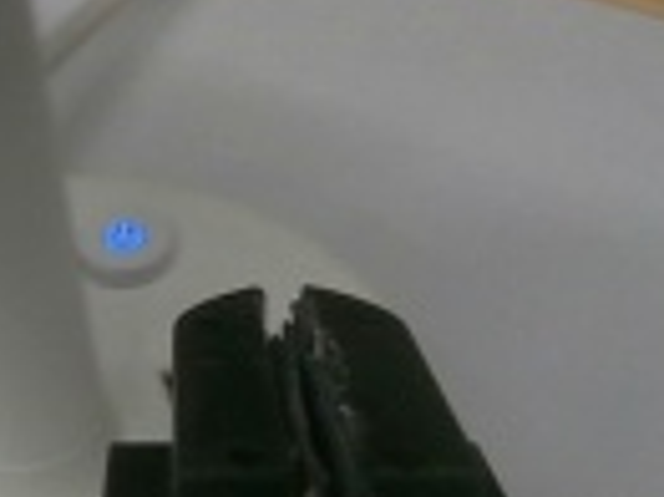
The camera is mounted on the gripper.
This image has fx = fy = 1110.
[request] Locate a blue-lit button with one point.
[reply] <124, 240>
